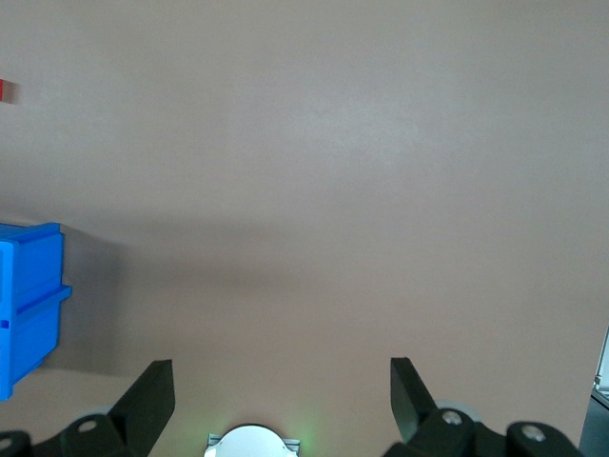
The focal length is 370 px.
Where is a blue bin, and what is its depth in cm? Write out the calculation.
Position in the image: (32, 290)
Edges: (35, 226), (35, 367)
Span in the image = 367 - 226 = 141 px
Physical span ~ 24.2 cm
Distance = focal length * physical span / span in the image = 370 * 24.2 / 141 = 63.5 cm
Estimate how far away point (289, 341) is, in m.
0.706
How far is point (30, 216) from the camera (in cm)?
65.7
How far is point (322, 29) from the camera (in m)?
0.612
